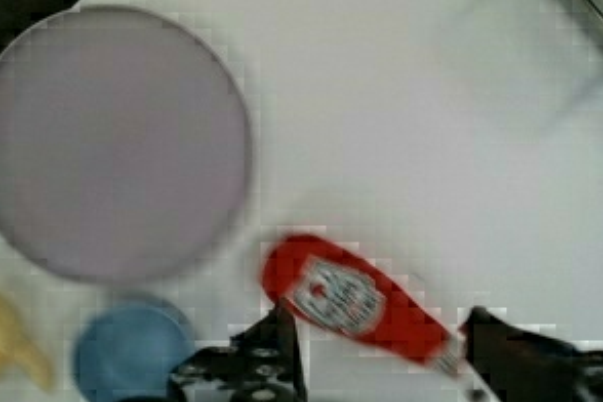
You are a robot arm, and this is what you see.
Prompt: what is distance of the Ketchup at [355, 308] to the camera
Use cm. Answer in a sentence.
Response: The Ketchup at [355, 308] lies at roughly 56.1cm from the camera.

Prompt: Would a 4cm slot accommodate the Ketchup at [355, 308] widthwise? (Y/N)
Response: N

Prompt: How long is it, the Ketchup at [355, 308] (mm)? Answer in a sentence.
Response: End to end, the Ketchup at [355, 308] spans about 188mm.

